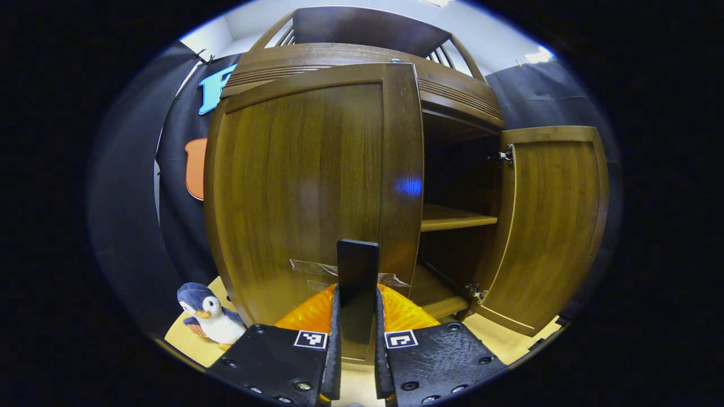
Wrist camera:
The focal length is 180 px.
Depth estimate for pixel (278, 332), please.
(a) 0.260 meters
(b) 0.098 meters
(c) 0.060 meters
(d) 0.160 meters
=> c
Length of the straight line joining pixel (386, 121) and pixel (278, 332)?
(a) 0.390 meters
(b) 0.180 meters
(c) 0.846 meters
(d) 0.083 meters
=> b
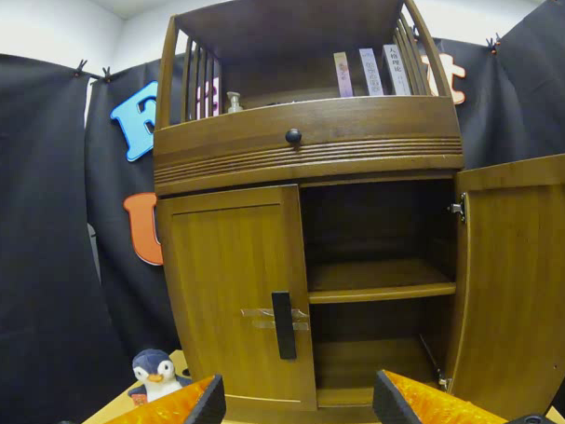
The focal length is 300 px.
Depth estimate for pixel (121, 157), please.
(a) 0.584 meters
(b) 1.022 meters
=> b
Length of the straight line joining pixel (299, 72) and pixel (337, 223)?
(a) 0.260 meters
(b) 0.526 meters
(c) 2.152 meters
(d) 1.063 meters
=> b
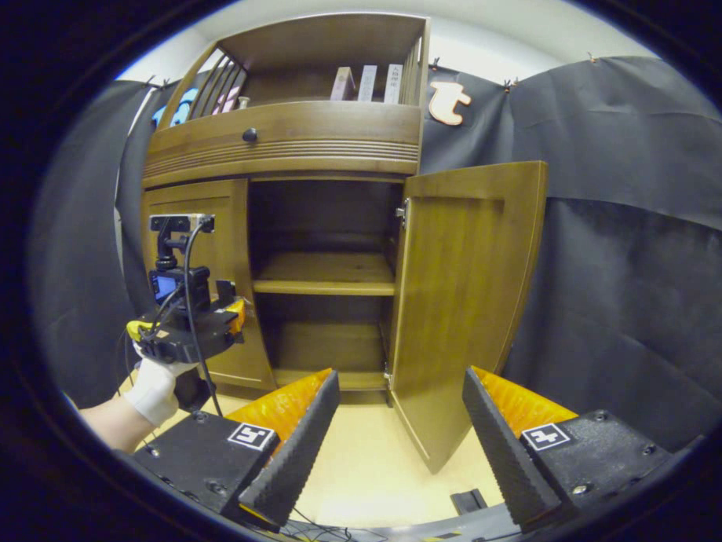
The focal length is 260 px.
Depth estimate for pixel (423, 429), please.
(a) 0.338 meters
(b) 0.167 meters
=> a
Length of the straight line joining pixel (391, 453) and pixel (291, 370)?
(a) 0.209 meters
(b) 0.351 meters
=> b
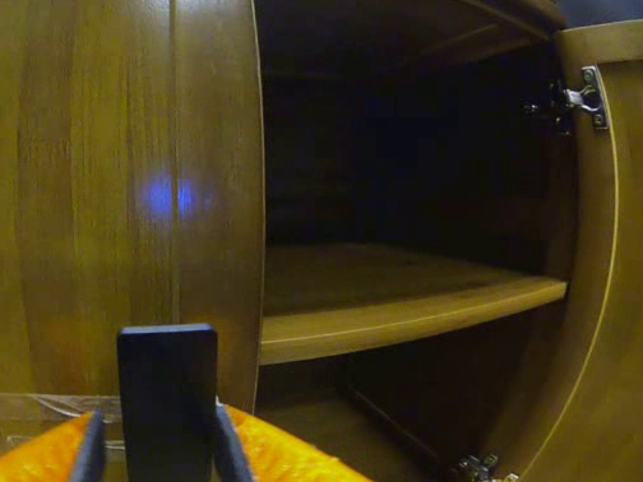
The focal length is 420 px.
Depth estimate for pixel (466, 361), please.
(a) 0.178 meters
(b) 0.084 meters
(c) 0.377 meters
(d) 0.797 meters
=> c
Length of the straight line joining pixel (79, 472) and pixel (403, 375)?
(a) 0.632 meters
(b) 0.444 meters
=> b
